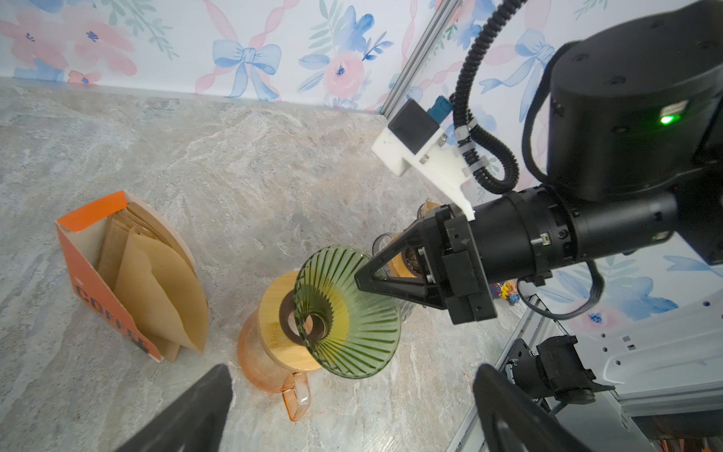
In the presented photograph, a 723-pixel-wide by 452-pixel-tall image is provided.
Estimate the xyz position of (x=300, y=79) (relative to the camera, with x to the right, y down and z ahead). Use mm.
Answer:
(-141, -363, 648)

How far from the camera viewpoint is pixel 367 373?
0.634 feet

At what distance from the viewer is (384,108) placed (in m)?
0.92

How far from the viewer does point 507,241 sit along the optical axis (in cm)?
17.3

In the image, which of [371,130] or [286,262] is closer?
[286,262]

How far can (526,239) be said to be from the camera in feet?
0.56

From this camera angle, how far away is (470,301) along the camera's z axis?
16.5 cm

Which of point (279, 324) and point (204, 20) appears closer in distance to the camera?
point (279, 324)

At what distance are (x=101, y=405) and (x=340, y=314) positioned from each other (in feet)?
0.77

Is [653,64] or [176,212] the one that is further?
[176,212]

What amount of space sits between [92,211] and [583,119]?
346mm

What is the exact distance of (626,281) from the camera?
578 millimetres

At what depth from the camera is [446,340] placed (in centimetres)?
47.8

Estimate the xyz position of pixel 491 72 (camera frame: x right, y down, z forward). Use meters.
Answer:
(0.365, -0.399, 0.681)

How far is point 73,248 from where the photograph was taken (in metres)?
0.20

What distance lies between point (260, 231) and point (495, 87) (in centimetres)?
69.7

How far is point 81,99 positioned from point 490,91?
0.86 metres

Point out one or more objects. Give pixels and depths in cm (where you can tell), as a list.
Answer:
- ribbed green glass dripper (351, 316)
- marbled table (273, 157): 51.8 cm
- orange cardboard box (94, 273): 20.8 cm
- amber glass carafe (258, 364)
